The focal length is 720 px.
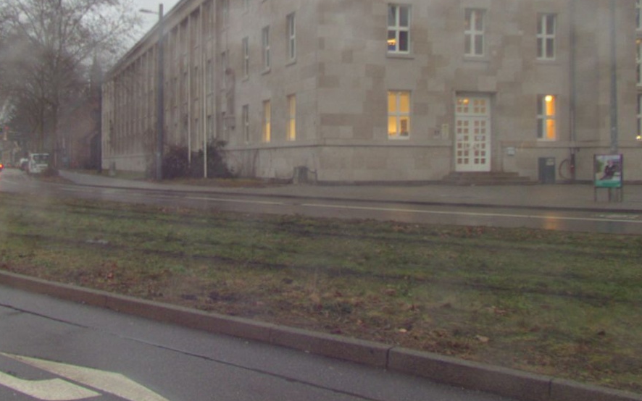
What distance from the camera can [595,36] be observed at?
32995mm

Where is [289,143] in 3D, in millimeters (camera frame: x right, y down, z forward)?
(-1430, -2440, 32014)

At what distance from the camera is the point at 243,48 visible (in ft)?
126

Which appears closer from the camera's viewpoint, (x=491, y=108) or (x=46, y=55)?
(x=491, y=108)

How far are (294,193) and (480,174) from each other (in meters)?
9.17

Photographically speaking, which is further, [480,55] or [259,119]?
[259,119]

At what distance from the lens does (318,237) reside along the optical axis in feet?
42.0

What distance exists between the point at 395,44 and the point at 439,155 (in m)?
4.86

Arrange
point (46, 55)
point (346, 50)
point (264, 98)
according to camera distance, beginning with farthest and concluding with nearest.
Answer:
1. point (46, 55)
2. point (264, 98)
3. point (346, 50)

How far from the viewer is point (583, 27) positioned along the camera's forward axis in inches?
1318

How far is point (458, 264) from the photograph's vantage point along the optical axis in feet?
32.6

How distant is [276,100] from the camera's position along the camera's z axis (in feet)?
110

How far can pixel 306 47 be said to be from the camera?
3032cm

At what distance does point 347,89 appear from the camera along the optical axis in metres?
29.8

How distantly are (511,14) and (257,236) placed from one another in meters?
23.4

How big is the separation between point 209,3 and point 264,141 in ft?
45.3

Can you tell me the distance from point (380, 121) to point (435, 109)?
8.51ft

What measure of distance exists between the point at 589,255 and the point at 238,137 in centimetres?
2970

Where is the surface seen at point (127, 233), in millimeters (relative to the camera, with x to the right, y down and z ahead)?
(-3542, 615, 12962)

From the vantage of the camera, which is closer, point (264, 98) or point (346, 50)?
point (346, 50)

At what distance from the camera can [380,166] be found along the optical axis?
30511 millimetres

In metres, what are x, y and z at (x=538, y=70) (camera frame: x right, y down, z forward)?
(9.31, -5.58, 33.45)

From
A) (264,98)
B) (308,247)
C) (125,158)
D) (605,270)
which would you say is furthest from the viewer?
(125,158)
